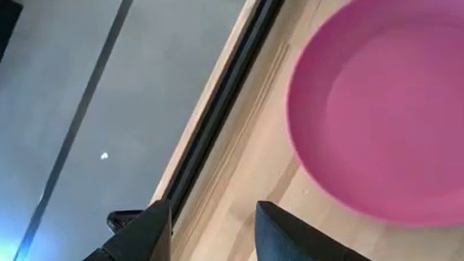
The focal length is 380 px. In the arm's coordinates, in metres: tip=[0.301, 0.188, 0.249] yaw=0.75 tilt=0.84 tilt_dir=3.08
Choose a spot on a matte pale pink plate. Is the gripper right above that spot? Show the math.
Matte pale pink plate: at (422, 94)
Where the gripper would land: (390, 230)
Gap right in the image ≈ 0.036 m
Gap up in the image ≈ 0.106 m
Image right, in the arm's axes = (cos(yaw), sin(yaw)) = (cos(0.75), sin(0.75)) = (0.732, 0.682)
Image up, in the arm's axes = (-sin(yaw), cos(yaw)) = (-0.682, 0.732)
Move = gap right · image right + gap up · image up = 0.036 · (0.732, 0.682) + 0.106 · (-0.682, 0.732) = (-0.046, 0.102) m
New position = tip + move = (0.301, 0.188) + (-0.046, 0.102) = (0.255, 0.290) m
Length of the move = √((-0.046)² + 0.102²) = 0.112 m
Lined up (within 0.02 m)? 0.112 ≥ 0.02, so no
